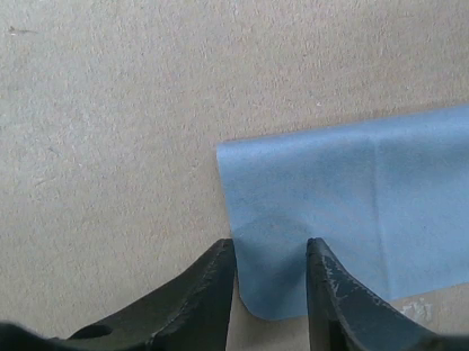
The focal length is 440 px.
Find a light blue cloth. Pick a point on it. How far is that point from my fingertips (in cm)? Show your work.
Where the fingertips would meet: pixel (269, 248), depth ≈ 14.8 cm
Light blue cloth: pixel (442, 198), depth ≈ 15.7 cm
Ahead = object depth - fingertip depth = 15.7 - 14.8 = 0.9 cm
Right of the fingertips ≈ 6.1 cm
Down from the fingertips ≈ -1.6 cm
Distance = √(ahead² + right² + down²) = √(0.9² + 6.1² + (-1.6)²) = 6.4 cm
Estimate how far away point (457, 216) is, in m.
0.159
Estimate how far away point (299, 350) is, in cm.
16.2
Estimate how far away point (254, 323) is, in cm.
15.8
